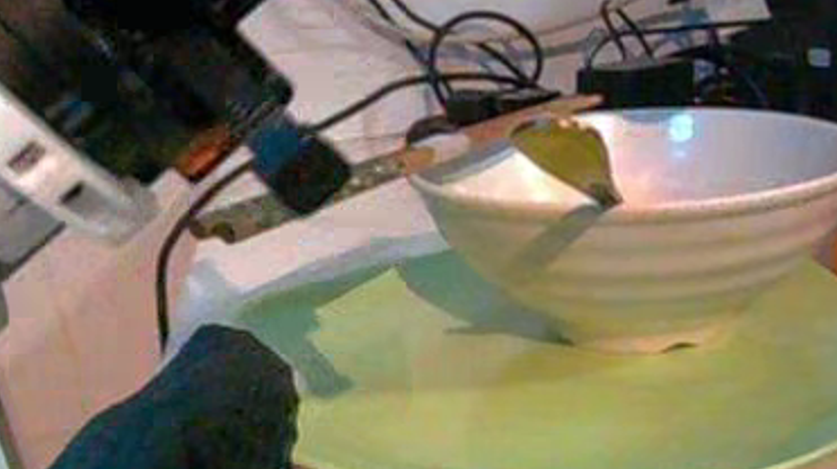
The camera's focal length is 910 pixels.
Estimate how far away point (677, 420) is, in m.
0.268
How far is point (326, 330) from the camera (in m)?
0.352
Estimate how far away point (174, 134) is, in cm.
17.9
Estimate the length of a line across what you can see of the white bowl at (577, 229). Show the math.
Real span: about 12.6 cm
Opposite edges: (438, 229), (831, 229)
Span in pixels = 831 - 438 = 393 px
